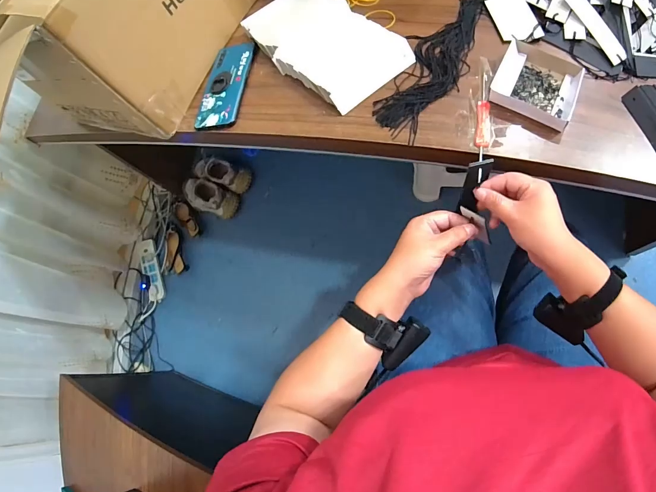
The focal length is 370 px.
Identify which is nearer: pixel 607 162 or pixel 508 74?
pixel 607 162

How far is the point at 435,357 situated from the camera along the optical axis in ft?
1.629

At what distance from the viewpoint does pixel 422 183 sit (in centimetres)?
108.1

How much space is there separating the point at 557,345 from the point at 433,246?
27.6 cm

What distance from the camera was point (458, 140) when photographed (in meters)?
0.398

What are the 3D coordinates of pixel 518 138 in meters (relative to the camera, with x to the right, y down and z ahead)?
(0.220, -0.126, 0.375)

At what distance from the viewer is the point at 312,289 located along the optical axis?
1204 millimetres

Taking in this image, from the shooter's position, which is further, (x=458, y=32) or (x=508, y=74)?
(x=458, y=32)

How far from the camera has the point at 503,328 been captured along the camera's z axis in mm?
563

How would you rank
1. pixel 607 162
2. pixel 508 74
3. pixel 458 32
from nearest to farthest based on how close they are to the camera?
pixel 607 162, pixel 508 74, pixel 458 32

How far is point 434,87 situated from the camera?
1.360 ft

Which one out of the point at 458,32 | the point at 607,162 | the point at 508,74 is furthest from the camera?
the point at 458,32

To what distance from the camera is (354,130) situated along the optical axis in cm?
43.8

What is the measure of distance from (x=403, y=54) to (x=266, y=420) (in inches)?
18.74

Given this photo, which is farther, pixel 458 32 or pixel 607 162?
pixel 458 32

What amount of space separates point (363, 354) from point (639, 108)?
0.480 m

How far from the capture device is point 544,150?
0.365 metres

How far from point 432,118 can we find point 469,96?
0.059m

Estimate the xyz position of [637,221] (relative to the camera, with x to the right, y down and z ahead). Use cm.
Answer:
(103.7, -6.8, 91.4)

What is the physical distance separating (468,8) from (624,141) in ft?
0.979

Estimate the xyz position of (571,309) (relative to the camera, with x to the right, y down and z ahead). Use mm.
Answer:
(256, 73, 326)

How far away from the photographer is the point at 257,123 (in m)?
0.480

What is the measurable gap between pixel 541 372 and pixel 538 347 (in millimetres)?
262
